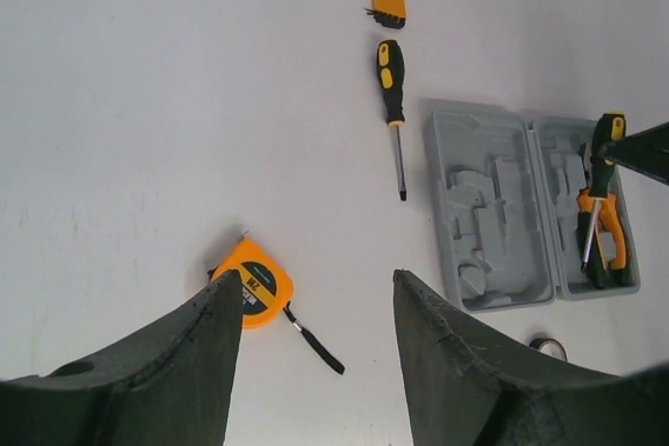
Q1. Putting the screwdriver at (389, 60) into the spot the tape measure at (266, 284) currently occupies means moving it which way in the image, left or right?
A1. left

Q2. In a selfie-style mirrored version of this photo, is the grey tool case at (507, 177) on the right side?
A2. no

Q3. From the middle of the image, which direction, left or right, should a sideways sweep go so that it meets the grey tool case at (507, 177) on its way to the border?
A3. right

